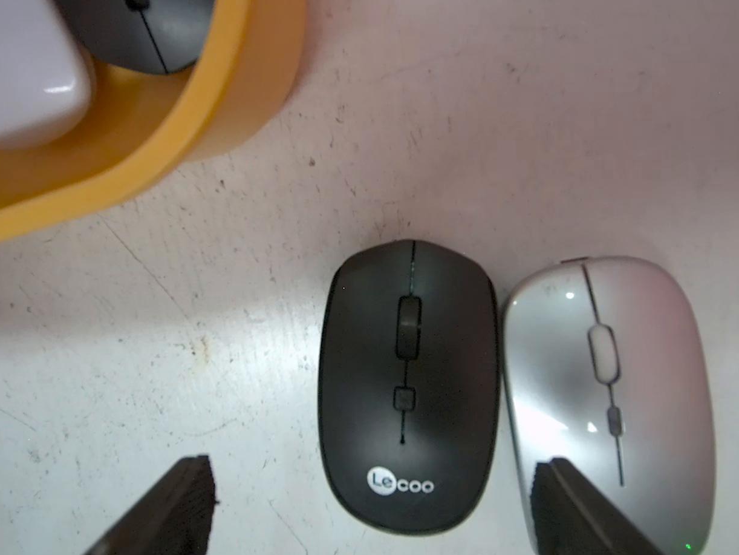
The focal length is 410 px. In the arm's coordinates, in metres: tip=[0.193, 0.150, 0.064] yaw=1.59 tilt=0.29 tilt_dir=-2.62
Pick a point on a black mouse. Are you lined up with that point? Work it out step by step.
Black mouse: at (407, 378)
Spot straight below the gripper: (399, 405)
Error right in the picture ~ 0.002 m
Error up in the picture ~ 0.007 m
Picture right, in the arm's axes = (cos(yaw), sin(yaw)) = (cos(1.59), sin(1.59)) = (-0.019, 1.000)
Picture up, in the arm's axes = (-sin(yaw), cos(yaw)) = (-1.000, -0.019)
Move = error right * picture right + error up * picture up = 0.002 * (-0.019, 1.000) + 0.007 * (-1.000, -0.019) = (-0.007, 0.002) m
Goal = tip + move = (0.193, 0.150) + (-0.007, 0.002) = (0.186, 0.152) m
Distance to move = sqrt((-0.007)**2 + 0.002**2) = 0.007 m
Lined up (within 0.02 m)? 0.007 < 0.02, so yes
